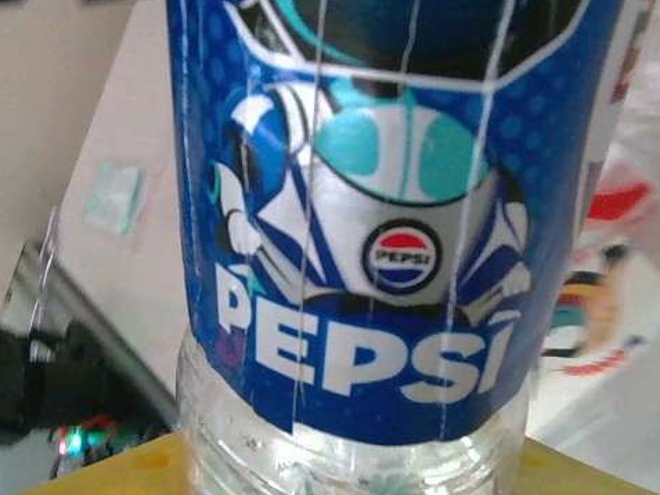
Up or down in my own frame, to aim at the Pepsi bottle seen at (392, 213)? up
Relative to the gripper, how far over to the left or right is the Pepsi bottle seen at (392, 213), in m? 0.004 right
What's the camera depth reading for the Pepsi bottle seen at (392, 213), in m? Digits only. 0.052
